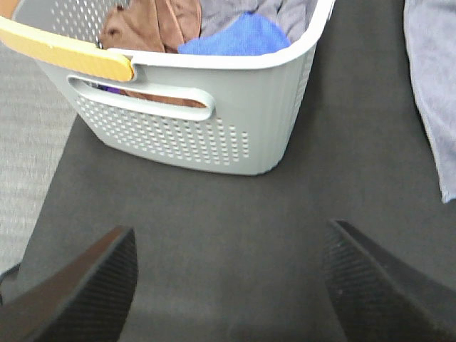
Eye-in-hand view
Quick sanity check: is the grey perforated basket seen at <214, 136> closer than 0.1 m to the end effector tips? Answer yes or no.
No
